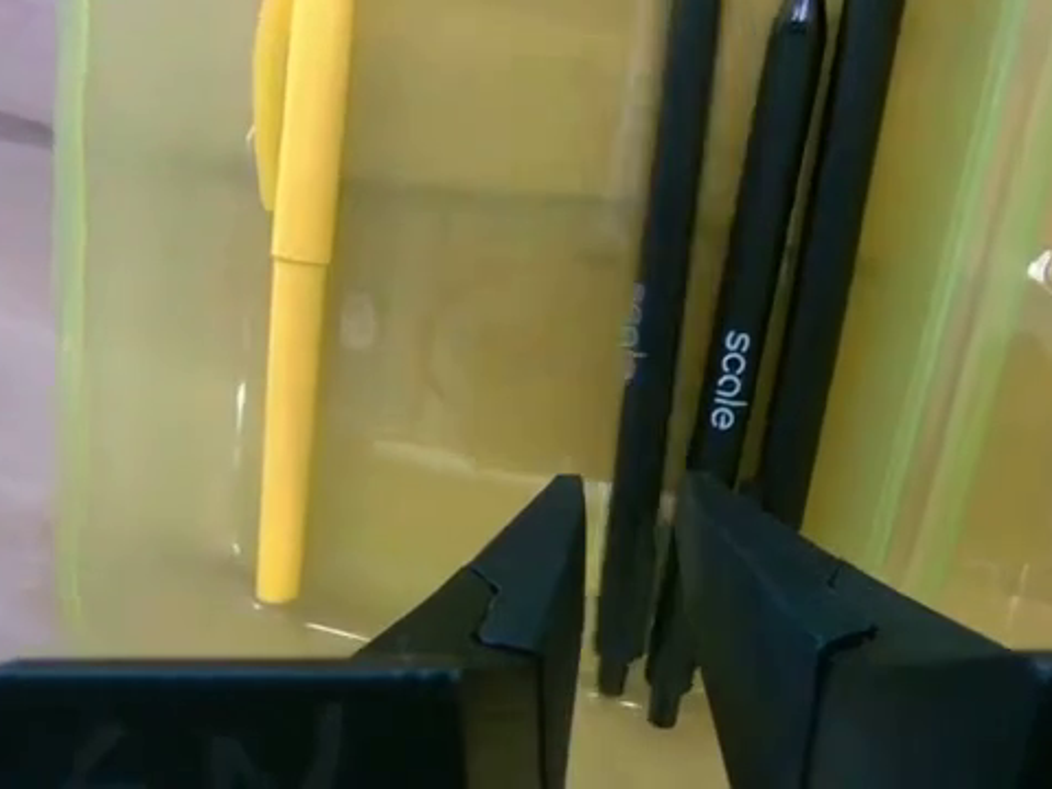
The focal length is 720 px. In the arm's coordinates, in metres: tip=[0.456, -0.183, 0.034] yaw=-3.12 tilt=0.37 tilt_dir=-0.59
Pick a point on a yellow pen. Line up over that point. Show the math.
Yellow pen: pixel (294, 261)
Going straight down, the gripper lands at: (672, 473)
Offset right in the picture ≈ -0.077 m
Offset up in the picture ≈ 0.038 m
Picture right, in the arm's axes = (cos(yaw), sin(yaw)) = (cos(-3.12), sin(-3.12)) = (-1.000, -0.022)
Picture up, in the arm's axes = (-sin(yaw), cos(yaw)) = (0.022, -1.000)
Move = offset right * picture right + offset up * picture up = -0.077 * (-1.000, -0.022) + 0.038 * (0.022, -1.000) = (0.078, -0.036) m
Target = tip + move = (0.456, -0.183) + (0.078, -0.036) = (0.534, -0.219) m
Length of the move = sqrt(0.078^2 + (-0.036)^2) = 0.086 m
Lined up before moving (within 0.02 m)? 0.086 >= 0.02, so no
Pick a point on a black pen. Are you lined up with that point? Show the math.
Black pen: pixel (741, 301)
Going straight down, the gripper lands at: (672, 473)
Offset right in the picture ≈ 0.011 m
Offset up in the picture ≈ 0.031 m
Picture right, in the arm's axes = (cos(yaw), sin(yaw)) = (cos(-3.12), sin(-3.12)) = (-1.000, -0.022)
Picture up, in the arm's axes = (-sin(yaw), cos(yaw)) = (0.022, -1.000)
Move = offset right * picture right + offset up * picture up = 0.011 * (-1.000, -0.022) + 0.031 * (0.022, -1.000) = (-0.010, -0.031) m
Target = tip + move = (0.456, -0.183) + (-0.010, -0.031) = (0.446, -0.214) m
Length of the move = sqrt((-0.010)^2 + (-0.031)^2) = 0.033 m
Lined up (within 0.02 m)? 0.033 >= 0.02, so no
